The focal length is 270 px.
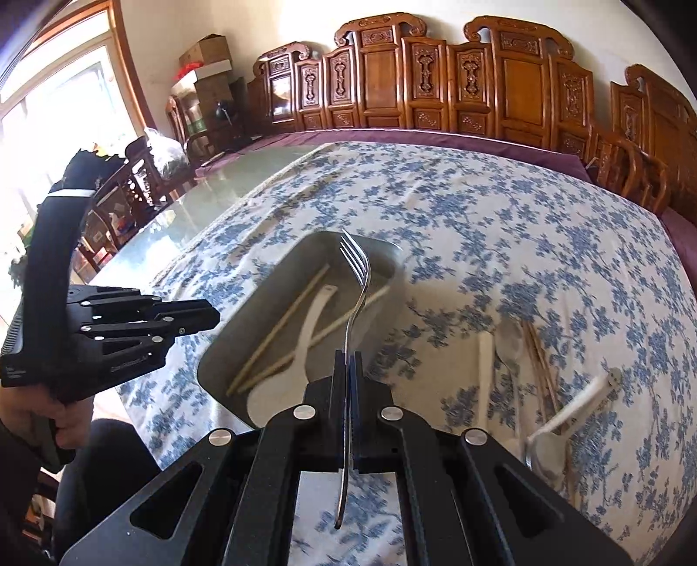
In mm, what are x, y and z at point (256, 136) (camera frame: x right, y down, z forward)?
(-646, -1127, 1607)

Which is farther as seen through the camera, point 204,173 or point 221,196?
point 204,173

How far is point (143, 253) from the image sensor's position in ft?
1.70

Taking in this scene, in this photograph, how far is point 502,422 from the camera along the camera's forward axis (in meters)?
0.18

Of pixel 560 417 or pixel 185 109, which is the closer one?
pixel 560 417

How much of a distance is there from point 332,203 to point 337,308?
23.1 cm

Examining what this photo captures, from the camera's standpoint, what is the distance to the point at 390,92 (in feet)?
3.51

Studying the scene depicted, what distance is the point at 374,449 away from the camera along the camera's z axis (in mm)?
69

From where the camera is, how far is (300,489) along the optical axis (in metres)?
0.17

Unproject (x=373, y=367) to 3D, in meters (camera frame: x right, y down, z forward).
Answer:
(0.024, 0.067, 0.238)

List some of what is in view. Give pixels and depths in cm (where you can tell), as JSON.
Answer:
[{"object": "tray", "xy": [217, 361], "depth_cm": 22.6}, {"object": "fork", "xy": [363, 281]}]

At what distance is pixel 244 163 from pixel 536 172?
874 mm

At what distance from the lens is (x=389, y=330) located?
10.22 inches

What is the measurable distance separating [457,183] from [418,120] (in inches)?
36.51

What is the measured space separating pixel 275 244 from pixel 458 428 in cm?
34.8

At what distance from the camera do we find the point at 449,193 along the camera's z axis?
16.47 inches

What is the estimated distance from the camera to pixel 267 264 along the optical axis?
0.37 metres
